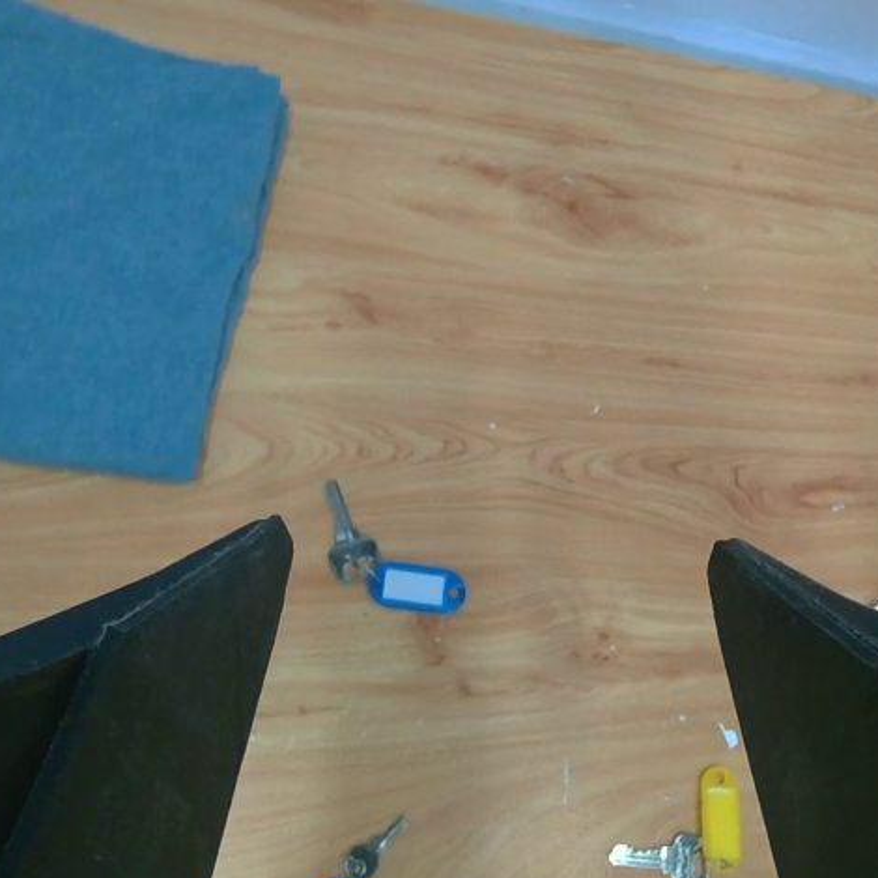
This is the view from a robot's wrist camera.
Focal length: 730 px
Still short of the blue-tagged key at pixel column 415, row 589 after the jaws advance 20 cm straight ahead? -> nope
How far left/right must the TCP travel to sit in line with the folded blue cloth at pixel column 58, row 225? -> left by 22.3 cm
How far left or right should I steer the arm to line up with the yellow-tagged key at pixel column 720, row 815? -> right by 11.2 cm
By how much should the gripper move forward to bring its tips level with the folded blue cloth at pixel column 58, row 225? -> around 23.2 cm
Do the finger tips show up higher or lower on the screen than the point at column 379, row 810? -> higher
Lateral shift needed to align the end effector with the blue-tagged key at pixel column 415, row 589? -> left by 4.2 cm
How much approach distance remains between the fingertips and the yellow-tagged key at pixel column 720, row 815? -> around 1.6 cm
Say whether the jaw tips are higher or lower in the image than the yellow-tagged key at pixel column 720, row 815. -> higher
